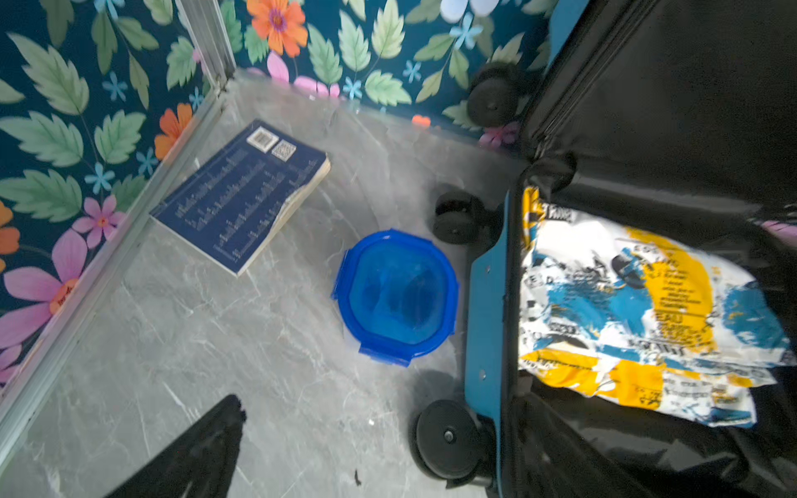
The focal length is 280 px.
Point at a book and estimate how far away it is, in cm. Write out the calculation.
Position in the image: (241, 194)
Edges: (193, 245), (288, 135)
Size in the image = √((288 - 193)² + (245 - 135)²) = 145 px
Actual size ≈ 18.3 cm
Depth = focal length × actual size / size in the image = 280 × 18.3 / 145 = 35.3 cm
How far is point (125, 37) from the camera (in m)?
0.344
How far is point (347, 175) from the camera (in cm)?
39.8
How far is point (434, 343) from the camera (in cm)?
18.0
